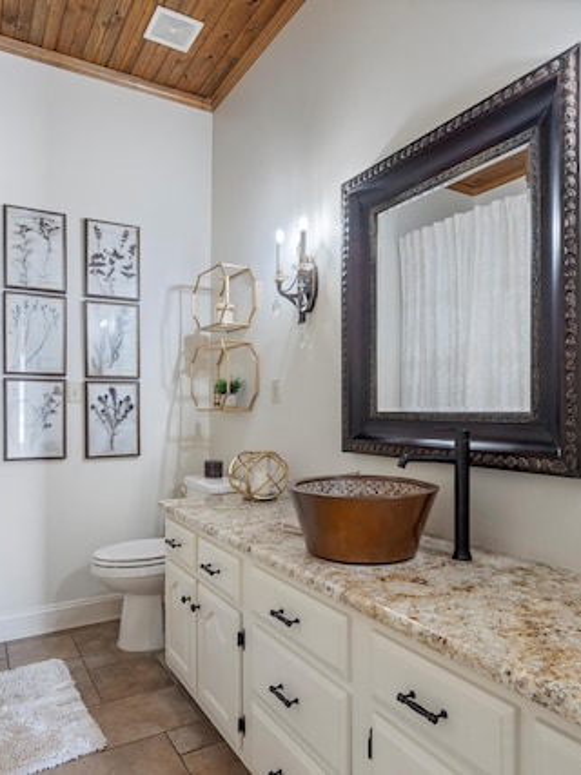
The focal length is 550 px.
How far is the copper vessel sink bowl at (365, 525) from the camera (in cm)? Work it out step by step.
Edge pixels: (290, 490), (436, 498)
Actual size ≈ 36.4 cm
Apparent size = √((436 − 290)² + (498 − 490)²) = 146 px
Depth = focal length × actual size / apparent size = 550 × 36.4 / 146 = 137.1 cm
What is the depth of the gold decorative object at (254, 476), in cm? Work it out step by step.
Edge pixels: (227, 475), (289, 475)
Actual size ≈ 27.1 cm
Apparent size = 289 − 227 = 62 px
Depth = focal length × actual size / apparent size = 550 × 27.1 / 62 = 240.4 cm
